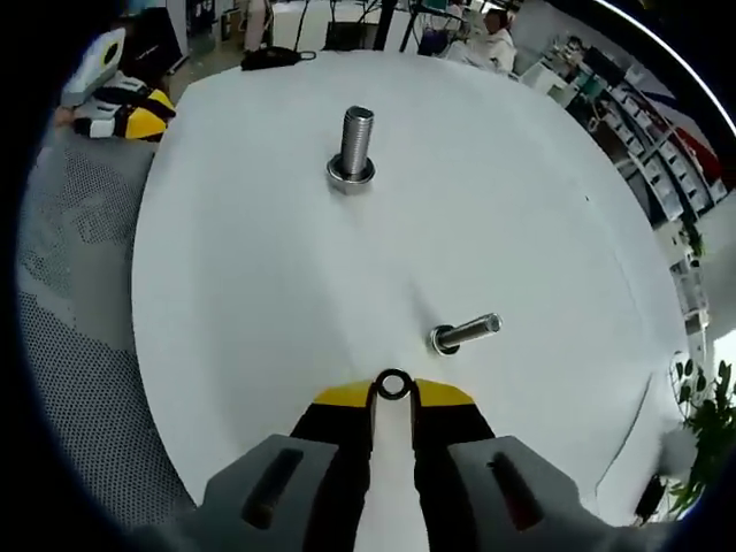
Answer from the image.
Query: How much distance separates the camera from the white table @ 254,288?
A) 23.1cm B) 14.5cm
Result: B
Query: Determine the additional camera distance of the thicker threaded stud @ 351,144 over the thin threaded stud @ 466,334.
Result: 3.3cm.
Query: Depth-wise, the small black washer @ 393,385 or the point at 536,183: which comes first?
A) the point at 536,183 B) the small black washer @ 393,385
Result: B
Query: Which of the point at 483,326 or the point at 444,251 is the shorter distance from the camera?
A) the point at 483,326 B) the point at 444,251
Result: A
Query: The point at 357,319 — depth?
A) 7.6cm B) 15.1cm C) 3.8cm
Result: B
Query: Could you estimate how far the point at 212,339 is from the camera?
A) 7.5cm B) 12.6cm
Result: B
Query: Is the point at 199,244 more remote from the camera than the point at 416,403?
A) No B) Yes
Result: B
